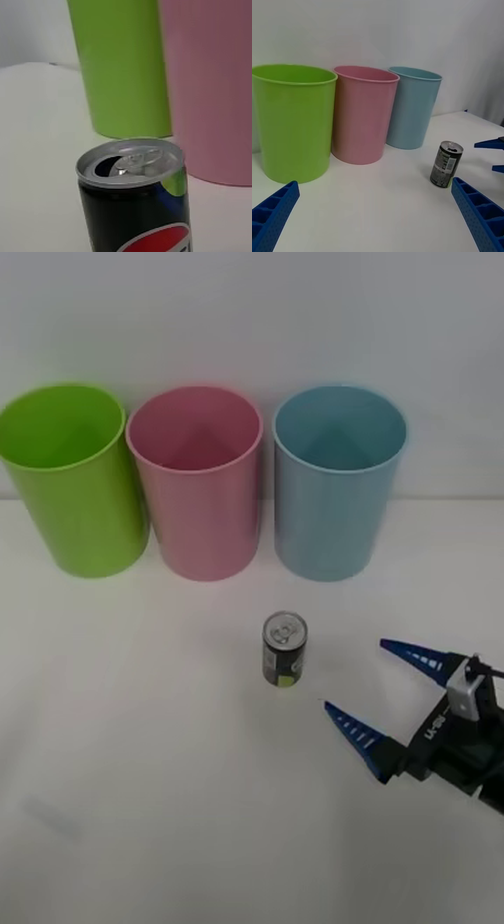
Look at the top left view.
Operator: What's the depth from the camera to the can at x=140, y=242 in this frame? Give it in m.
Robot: 0.191 metres.
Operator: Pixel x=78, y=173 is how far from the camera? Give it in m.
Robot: 0.200 metres.
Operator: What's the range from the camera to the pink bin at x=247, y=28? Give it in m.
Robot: 0.322 metres.
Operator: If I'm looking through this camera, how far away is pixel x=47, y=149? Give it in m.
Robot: 0.513 metres.
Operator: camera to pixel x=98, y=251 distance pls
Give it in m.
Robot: 0.204 metres.
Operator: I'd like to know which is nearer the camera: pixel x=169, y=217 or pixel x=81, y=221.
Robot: Pixel x=169, y=217.
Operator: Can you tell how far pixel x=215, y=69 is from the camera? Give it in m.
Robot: 0.341 metres.
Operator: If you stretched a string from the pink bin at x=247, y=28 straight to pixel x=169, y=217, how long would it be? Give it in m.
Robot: 0.185 metres.
